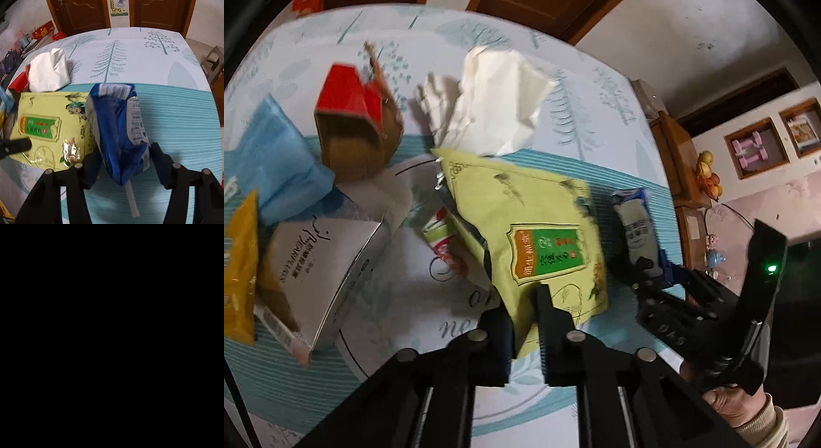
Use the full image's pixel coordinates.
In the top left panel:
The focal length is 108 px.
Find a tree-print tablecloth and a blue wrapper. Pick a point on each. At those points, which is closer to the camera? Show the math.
Tree-print tablecloth: pixel (161, 69), depth ≈ 17.2 cm
Blue wrapper: pixel (116, 129), depth ≈ 8.8 cm
Depths: 8.8 < 17.2
Closer: blue wrapper
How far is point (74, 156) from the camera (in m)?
0.105
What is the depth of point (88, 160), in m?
0.085
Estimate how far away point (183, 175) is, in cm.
6.2
